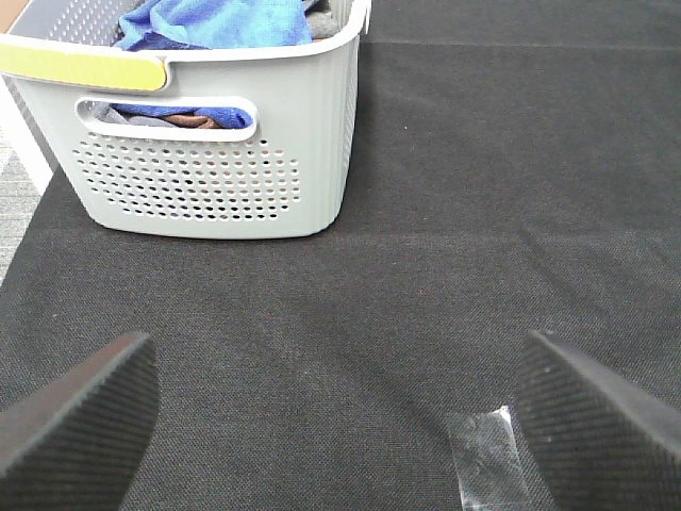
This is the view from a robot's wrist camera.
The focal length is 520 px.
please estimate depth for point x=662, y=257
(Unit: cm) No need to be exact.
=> 46 cm
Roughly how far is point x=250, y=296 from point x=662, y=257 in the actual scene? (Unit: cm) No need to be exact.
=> 36 cm
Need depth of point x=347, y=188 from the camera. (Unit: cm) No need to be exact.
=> 52 cm
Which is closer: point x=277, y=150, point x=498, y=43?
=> Point x=277, y=150
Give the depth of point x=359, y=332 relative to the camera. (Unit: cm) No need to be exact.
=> 41 cm
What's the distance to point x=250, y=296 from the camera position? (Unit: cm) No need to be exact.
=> 43 cm
